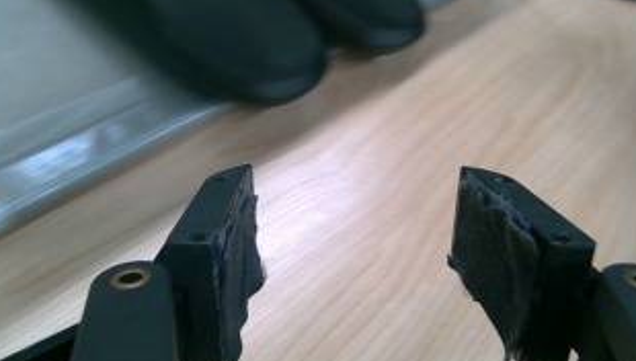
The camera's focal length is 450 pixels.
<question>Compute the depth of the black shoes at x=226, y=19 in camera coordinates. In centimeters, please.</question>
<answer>24.5 centimeters.</answer>
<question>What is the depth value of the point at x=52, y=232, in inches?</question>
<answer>7.8 inches.</answer>
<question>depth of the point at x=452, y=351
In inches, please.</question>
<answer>8.7 inches.</answer>
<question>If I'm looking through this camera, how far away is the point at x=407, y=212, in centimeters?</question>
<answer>25.8 centimeters.</answer>
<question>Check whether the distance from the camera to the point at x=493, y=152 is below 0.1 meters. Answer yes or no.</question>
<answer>No.</answer>
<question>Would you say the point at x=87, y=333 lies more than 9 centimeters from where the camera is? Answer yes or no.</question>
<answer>No.</answer>
